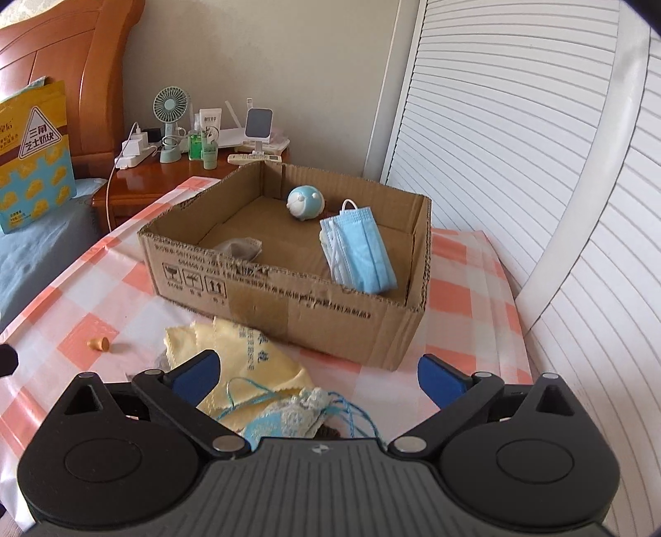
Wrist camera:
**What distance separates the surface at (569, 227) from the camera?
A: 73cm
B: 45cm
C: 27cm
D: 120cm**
C

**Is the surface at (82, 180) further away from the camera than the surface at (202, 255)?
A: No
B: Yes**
B

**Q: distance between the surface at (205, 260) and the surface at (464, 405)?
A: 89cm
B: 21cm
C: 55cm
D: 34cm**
B

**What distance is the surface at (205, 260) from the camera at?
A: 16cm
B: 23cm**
B

